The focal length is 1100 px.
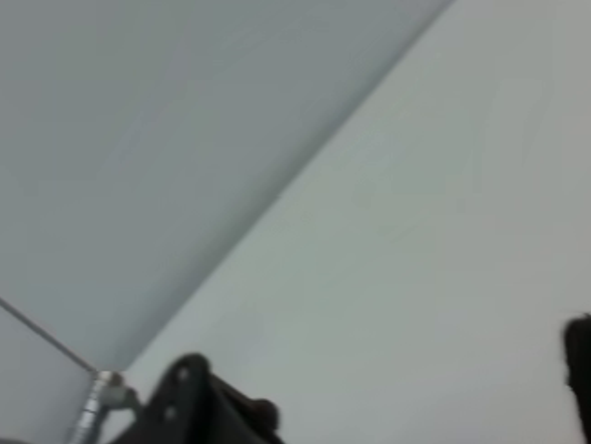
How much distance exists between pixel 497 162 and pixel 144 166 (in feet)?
0.80

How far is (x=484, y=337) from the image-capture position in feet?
1.77

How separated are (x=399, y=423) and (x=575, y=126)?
0.606 feet

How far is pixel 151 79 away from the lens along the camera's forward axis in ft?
2.37

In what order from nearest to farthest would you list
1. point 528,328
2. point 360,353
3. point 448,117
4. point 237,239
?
point 528,328 → point 360,353 → point 448,117 → point 237,239

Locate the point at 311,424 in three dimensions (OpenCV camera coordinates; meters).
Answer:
(0.008, 0.108, 0.595)

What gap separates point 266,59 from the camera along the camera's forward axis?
0.75m

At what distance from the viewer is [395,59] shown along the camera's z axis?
792 mm

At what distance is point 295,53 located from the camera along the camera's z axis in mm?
759

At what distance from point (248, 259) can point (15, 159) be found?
16.7 cm

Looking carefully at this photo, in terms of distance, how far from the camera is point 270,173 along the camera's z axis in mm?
777

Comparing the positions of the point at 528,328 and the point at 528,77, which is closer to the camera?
the point at 528,328

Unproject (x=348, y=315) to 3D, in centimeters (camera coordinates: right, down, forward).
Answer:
(3.0, 5.3, 62.8)

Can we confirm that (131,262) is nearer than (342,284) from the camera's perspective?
No

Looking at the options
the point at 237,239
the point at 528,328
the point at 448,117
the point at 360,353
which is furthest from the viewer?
the point at 237,239

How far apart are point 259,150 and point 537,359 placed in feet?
1.03

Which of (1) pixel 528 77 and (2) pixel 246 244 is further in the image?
(2) pixel 246 244

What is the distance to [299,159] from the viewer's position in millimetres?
783

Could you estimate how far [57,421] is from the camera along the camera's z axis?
0.77 m

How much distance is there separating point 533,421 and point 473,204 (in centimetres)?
15.8

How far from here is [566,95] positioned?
619 millimetres

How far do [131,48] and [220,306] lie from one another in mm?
179

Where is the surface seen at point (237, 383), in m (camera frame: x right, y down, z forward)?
(-0.035, 0.096, 0.658)
